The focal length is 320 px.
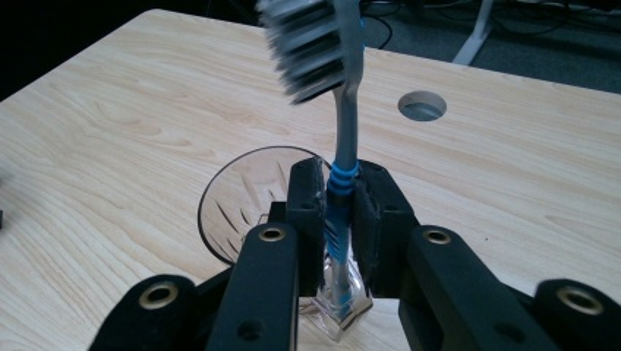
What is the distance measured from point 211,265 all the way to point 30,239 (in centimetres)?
19.4

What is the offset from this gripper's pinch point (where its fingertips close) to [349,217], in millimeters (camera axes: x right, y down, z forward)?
(3, 7, -13)

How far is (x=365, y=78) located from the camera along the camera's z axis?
1.252ft

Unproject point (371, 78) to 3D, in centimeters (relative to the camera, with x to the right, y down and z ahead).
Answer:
(7.3, -11.6, 38.0)

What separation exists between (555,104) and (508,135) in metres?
0.068

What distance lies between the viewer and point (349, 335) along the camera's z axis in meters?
0.214

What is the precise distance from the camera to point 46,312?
25.4 cm

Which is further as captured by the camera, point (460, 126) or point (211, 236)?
point (460, 126)

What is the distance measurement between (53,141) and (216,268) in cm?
30.0

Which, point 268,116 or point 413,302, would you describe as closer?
point 413,302

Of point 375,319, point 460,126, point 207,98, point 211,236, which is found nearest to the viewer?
point 211,236

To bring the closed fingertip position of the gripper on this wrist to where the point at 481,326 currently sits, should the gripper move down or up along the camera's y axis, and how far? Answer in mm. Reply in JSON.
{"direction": "down", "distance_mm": 17}

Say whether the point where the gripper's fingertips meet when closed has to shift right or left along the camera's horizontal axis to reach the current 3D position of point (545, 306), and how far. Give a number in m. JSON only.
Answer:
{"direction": "right", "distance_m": 0.033}

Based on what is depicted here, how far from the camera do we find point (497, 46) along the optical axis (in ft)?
4.759

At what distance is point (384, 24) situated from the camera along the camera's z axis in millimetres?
1682

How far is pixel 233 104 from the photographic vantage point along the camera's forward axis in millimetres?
385

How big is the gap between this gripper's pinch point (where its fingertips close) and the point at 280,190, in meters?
0.109

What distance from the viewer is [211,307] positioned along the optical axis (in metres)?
0.065

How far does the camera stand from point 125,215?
11.91 inches

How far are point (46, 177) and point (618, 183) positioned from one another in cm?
55.2

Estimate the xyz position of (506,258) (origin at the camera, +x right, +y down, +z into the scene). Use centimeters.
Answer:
(14.3, 6.1, 23.1)

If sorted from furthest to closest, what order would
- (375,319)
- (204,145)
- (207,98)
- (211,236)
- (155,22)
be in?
(155,22) → (207,98) → (204,145) → (375,319) → (211,236)

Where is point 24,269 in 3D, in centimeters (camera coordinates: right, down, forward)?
(-25.5, 8.5, 28.2)

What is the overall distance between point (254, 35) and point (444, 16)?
1.536 meters

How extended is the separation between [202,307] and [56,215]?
344 millimetres

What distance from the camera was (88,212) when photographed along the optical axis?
0.312 metres

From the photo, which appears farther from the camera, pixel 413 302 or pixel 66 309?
pixel 66 309
